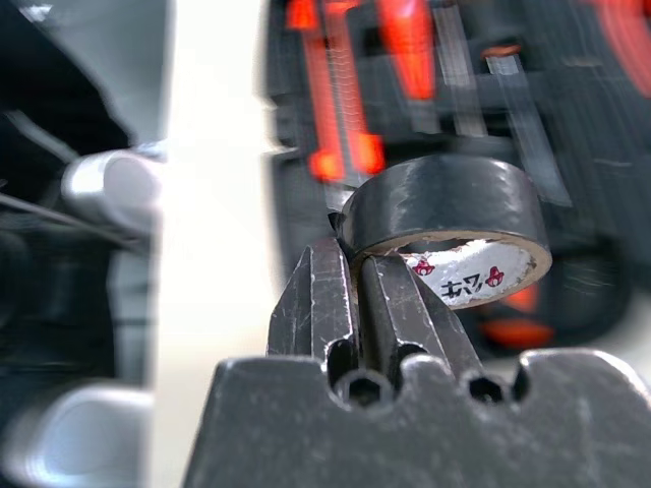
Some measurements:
What is the distance between the surface at column 448, row 49 and the dark tape roll @ column 438, row 219, measured point to point? Around 15.0 centimetres, point to point.
What's the distance between the surface at column 365, row 75 and the surface at column 640, row 282? The distance is about 14.7 centimetres.
Which is closest to the camera between the surface at column 267, row 14 and the dark tape roll @ column 438, row 219? Closer: the dark tape roll @ column 438, row 219
please estimate depth for the surface at column 448, row 49 I'd say 19.4 centimetres.
